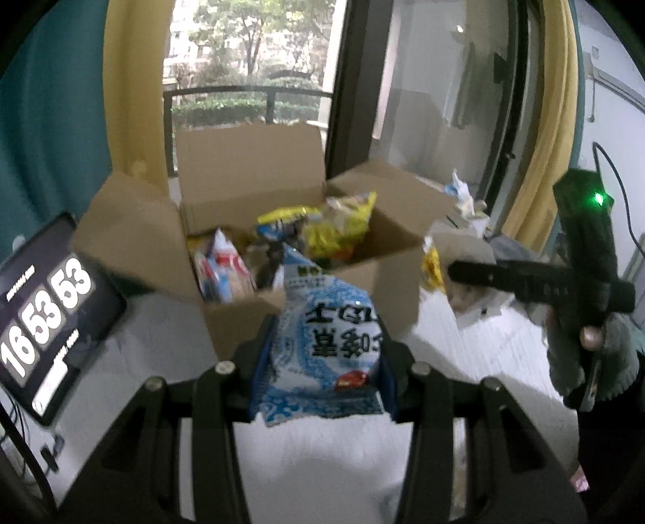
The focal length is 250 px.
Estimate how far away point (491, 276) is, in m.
0.159
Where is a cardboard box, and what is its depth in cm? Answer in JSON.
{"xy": [236, 173], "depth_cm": 36.6}
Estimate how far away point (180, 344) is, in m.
0.276
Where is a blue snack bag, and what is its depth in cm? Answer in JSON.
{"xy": [325, 350], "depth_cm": 9.4}
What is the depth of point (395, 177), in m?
0.425
